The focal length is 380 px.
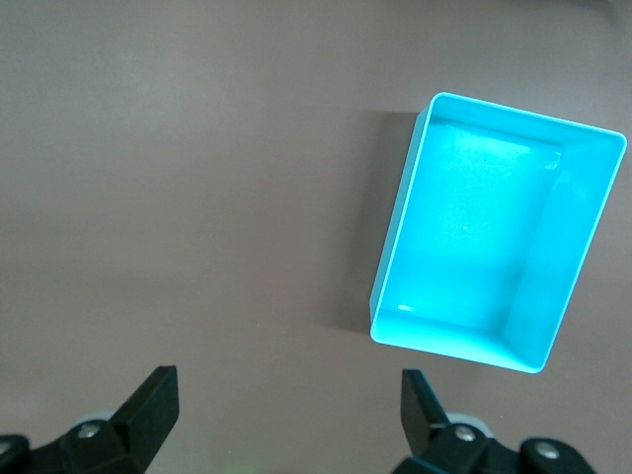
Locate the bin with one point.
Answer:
[395, 268]

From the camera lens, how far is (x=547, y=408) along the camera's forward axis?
63.1 cm

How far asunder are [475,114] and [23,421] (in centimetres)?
85.9

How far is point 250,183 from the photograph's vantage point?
56.2cm

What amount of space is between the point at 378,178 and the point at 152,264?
0.37 meters

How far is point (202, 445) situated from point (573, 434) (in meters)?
0.63

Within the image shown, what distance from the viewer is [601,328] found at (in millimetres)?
603

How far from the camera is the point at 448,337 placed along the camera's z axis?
55.0 centimetres

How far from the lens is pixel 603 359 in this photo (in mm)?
613

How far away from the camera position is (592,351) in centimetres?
61.1

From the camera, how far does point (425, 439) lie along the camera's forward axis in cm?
11.6

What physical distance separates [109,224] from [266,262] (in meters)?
0.24

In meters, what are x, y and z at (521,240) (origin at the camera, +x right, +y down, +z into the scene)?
(0.307, 0.003, 0.574)

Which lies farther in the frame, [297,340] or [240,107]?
[297,340]

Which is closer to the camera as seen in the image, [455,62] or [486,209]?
[455,62]

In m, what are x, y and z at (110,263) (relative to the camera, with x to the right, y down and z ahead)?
(-0.322, 0.038, 0.587)

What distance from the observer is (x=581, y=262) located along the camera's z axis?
1.546 feet
